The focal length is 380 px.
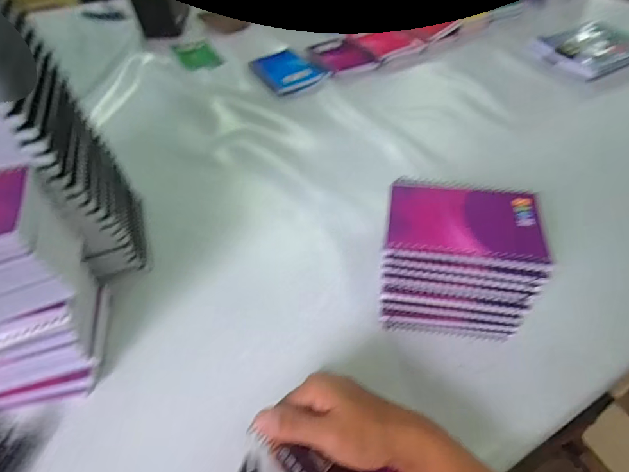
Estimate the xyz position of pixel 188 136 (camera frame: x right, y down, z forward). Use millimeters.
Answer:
(-180, -145, 572)

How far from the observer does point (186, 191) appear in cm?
50.8

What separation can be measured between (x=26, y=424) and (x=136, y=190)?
10.09 inches

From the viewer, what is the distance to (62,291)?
0.314m

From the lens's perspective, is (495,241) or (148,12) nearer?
(495,241)

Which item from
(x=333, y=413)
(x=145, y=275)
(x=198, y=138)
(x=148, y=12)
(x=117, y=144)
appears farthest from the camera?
(x=148, y=12)

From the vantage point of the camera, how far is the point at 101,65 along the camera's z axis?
2.658ft

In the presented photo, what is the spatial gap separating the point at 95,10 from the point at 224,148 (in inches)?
27.14

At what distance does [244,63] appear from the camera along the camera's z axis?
0.750 metres

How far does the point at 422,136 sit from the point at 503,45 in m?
0.343

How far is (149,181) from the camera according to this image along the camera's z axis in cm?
49.8

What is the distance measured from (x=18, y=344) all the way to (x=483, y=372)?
38.2cm

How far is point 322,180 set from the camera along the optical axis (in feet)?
1.825

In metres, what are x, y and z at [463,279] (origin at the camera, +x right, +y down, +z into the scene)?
(0.123, 0.035, 0.296)

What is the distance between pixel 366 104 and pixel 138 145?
35.6 cm

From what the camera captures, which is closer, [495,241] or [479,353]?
[495,241]

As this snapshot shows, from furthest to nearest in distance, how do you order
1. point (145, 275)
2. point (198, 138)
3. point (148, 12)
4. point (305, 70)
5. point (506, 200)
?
point (148, 12) → point (305, 70) → point (198, 138) → point (145, 275) → point (506, 200)

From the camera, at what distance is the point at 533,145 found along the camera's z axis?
1.870ft

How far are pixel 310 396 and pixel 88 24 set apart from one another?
1.029m

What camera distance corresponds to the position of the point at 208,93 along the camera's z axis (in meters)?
0.663

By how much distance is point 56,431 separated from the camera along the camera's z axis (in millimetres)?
344

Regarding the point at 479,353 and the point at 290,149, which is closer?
the point at 479,353

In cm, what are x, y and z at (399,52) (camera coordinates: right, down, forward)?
(17.0, -36.2, 73.0)
